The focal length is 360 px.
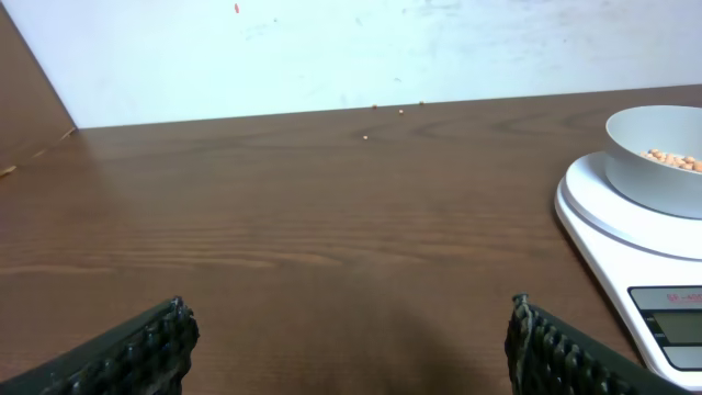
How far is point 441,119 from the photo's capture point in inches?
21.15

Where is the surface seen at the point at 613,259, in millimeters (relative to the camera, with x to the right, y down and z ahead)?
(194, 45, 263)

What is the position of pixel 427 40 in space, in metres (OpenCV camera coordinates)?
(0.110, -0.237, 0.531)

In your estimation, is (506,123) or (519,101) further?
(519,101)

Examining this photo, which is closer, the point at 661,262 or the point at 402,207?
the point at 661,262

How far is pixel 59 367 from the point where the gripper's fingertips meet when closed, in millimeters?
61

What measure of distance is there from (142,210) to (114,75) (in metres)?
0.311

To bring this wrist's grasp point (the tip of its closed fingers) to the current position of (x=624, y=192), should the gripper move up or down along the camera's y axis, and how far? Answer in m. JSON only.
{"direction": "up", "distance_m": 0.039}

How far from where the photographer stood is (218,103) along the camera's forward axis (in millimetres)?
603

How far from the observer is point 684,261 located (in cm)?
25.5

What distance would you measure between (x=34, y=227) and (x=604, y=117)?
2.422 feet

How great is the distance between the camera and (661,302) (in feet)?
0.771

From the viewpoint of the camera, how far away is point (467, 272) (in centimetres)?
29.6

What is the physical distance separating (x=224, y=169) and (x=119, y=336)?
422mm

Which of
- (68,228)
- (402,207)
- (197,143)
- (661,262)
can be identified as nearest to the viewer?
(661,262)

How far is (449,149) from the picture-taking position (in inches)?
18.19

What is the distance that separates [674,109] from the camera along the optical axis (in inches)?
12.44

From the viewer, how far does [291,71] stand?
22.31 inches

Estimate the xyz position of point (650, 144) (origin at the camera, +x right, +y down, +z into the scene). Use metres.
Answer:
(0.275, -0.050, 0.326)

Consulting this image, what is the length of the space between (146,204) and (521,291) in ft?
1.346

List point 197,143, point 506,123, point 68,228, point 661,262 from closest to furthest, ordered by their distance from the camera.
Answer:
point 661,262
point 68,228
point 506,123
point 197,143

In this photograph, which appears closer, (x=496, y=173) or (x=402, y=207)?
(x=402, y=207)

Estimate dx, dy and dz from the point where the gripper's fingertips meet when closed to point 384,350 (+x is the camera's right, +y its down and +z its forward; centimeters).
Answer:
(2.2, 7.2, 15.2)

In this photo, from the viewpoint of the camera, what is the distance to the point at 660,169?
25.0 cm

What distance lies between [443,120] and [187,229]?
1.245ft

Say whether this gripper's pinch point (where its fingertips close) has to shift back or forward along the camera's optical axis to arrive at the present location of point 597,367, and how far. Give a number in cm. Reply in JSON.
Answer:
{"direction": "back", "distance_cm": 2.6}

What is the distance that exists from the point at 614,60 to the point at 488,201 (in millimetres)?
378
